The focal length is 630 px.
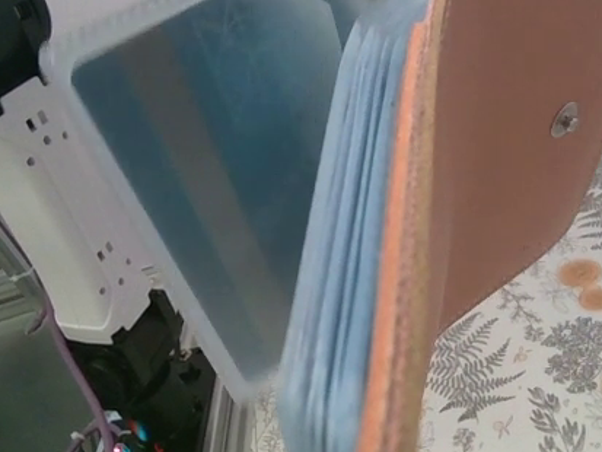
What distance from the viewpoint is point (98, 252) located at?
465 millimetres

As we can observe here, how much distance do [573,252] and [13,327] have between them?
0.728 meters

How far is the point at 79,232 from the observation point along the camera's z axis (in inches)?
17.56

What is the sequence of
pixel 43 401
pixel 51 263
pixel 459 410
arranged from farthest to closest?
pixel 43 401, pixel 459 410, pixel 51 263

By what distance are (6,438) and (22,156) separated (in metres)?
0.409

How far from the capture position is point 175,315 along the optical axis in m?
0.552

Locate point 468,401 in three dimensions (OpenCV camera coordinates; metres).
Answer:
(0.138, 0.144, 0.495)

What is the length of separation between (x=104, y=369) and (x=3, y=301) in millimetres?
549

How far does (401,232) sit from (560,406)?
46.9 centimetres

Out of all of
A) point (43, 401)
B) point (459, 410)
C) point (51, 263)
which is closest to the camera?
point (51, 263)

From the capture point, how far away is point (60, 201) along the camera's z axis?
43.0 centimetres

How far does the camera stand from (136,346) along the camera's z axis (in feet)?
1.652

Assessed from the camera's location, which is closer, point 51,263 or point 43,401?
point 51,263

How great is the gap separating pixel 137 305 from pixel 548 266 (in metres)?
0.382

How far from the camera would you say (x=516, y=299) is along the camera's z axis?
571 millimetres

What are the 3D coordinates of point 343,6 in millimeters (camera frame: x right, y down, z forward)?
(7, -37, 108)

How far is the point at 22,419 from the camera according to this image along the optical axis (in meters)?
0.694

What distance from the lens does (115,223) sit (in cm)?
47.4

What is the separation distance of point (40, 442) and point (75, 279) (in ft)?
0.939

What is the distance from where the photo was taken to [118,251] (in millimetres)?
480

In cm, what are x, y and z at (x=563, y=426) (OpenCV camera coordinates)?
(19.6, 14.9, 44.2)
